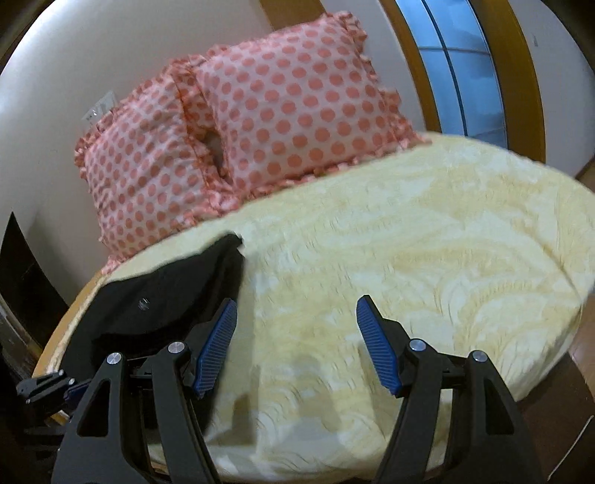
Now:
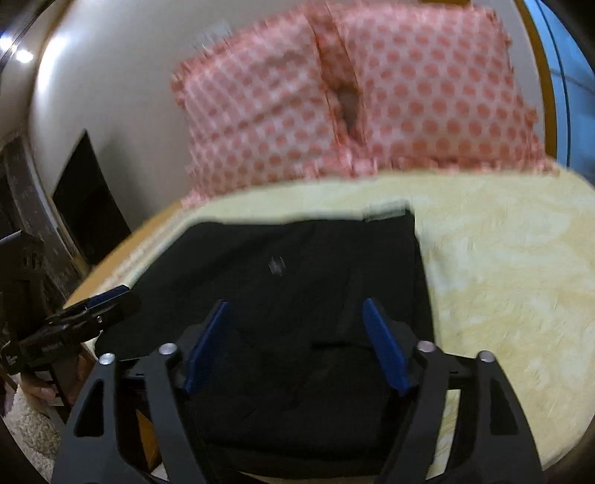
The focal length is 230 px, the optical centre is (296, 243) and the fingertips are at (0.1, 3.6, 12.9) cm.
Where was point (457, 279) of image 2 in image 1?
[272, 279]
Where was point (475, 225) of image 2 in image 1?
[309, 224]
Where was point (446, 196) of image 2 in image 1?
[293, 206]
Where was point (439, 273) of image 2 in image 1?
[261, 278]
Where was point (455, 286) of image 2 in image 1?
[269, 286]
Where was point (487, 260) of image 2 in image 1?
[311, 251]
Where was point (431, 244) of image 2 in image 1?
[259, 256]
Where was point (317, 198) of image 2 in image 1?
[191, 241]
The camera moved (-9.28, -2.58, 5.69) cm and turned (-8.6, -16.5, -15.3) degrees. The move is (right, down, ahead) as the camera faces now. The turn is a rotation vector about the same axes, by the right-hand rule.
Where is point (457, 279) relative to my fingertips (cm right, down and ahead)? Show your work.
Match in image 1: (272, 279)
Lens distortion: too large to triangulate
Depth by eye ≈ 15.0 cm
Right of the camera ≈ 12.9 cm
Down from the camera ≈ 2.9 cm
Offset = (right, down, depth) - fingertips = (12.9, 2.9, 15.0) - (0.1, 3.6, 12.9) = (12.8, -0.7, 2.1) cm
Would the fingertips close on that exact spot? no
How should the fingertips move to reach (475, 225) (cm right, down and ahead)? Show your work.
Match in image 1: (309, 224)
Lens distortion: too large to triangulate
Depth by eye ≈ 19.2 cm
Right of the camera ≈ 19.3 cm
Down from the camera ≈ -2.0 cm
Offset = (right, down, depth) - fingertips = (19.3, -2.0, 19.2) - (0.1, 3.6, 12.9) = (19.2, -5.6, 6.3) cm
Would the fingertips close on that exact spot? no
